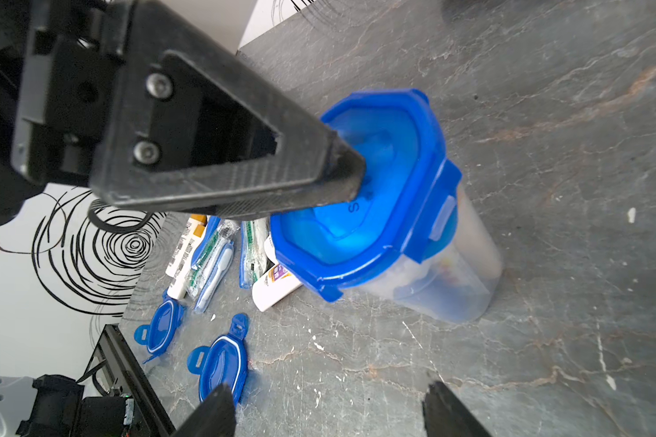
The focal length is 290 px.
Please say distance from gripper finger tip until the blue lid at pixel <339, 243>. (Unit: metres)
0.049 m

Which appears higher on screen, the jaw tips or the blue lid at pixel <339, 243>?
the blue lid at pixel <339, 243>

